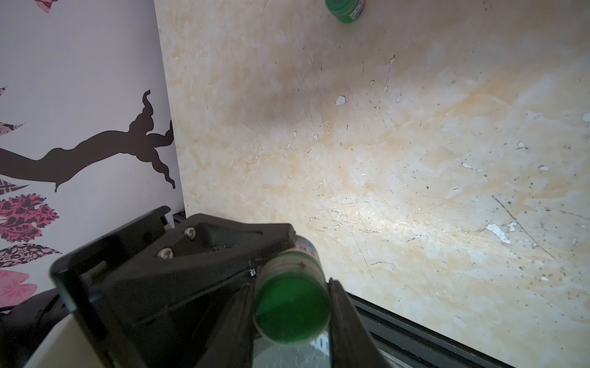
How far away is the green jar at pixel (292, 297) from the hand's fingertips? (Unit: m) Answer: Roughly 0.014 m
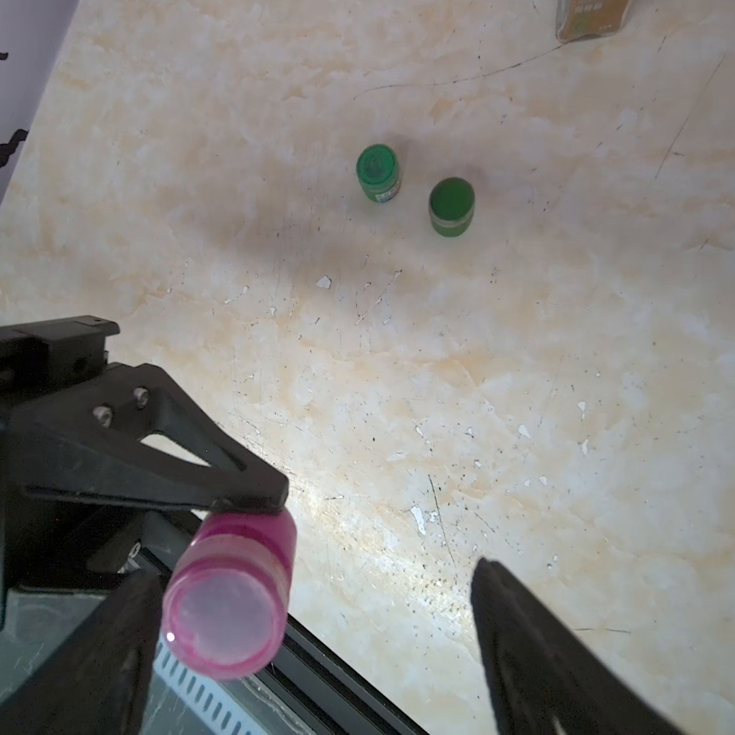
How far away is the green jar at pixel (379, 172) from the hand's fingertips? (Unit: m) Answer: Roughly 0.304 m
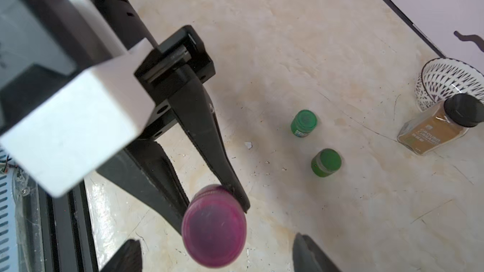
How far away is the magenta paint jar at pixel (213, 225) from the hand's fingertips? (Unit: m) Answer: Roughly 0.026 m
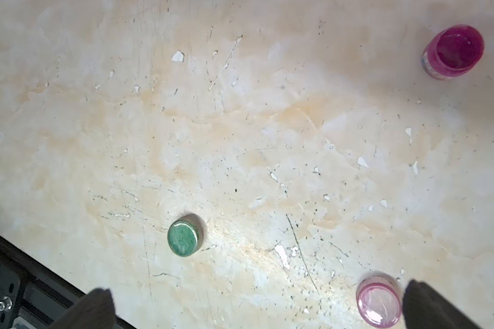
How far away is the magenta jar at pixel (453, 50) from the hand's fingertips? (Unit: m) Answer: Roughly 0.213 m
